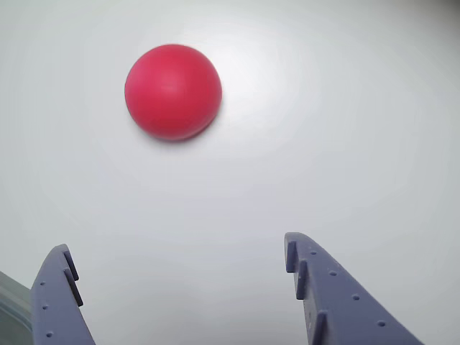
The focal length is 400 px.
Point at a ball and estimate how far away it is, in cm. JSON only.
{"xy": [173, 90], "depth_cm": 21.0}
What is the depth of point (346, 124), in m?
0.278
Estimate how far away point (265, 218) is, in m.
0.277
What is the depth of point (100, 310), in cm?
27.4
